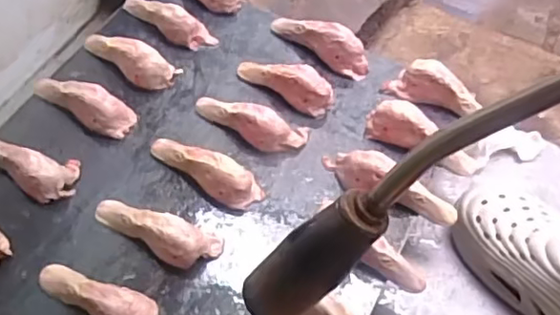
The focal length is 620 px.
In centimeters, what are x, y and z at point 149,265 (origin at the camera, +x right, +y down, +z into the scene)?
(-13.7, 11.4, 64.0)

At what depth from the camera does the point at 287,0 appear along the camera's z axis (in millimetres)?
1100

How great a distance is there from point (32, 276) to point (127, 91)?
25.7 centimetres

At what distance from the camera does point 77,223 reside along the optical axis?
2.191 ft

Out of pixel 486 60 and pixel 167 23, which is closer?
pixel 167 23

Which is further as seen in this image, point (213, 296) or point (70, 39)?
point (70, 39)

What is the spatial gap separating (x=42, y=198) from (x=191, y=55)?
0.879 feet

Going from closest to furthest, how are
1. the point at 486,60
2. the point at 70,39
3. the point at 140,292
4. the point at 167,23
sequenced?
the point at 140,292 < the point at 167,23 < the point at 70,39 < the point at 486,60

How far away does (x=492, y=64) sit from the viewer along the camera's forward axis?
109.3 centimetres

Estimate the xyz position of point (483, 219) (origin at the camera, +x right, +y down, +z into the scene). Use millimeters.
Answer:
(228, 69, 702)

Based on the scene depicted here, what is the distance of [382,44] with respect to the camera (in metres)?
1.11

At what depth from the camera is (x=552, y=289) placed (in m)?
0.64

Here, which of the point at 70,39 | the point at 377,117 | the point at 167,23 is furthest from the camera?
the point at 70,39

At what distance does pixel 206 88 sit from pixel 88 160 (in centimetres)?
17.3

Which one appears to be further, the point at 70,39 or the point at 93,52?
the point at 70,39

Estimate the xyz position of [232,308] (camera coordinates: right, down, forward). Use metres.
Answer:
(-0.049, 0.153, 0.622)

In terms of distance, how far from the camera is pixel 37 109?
30.12 inches

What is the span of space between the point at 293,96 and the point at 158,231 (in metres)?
0.25

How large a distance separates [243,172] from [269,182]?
0.127 feet

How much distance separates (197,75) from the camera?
31.18 inches

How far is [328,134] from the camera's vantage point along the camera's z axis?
763 millimetres

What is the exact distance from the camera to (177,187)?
2.312 ft

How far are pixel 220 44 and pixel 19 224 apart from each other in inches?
13.94
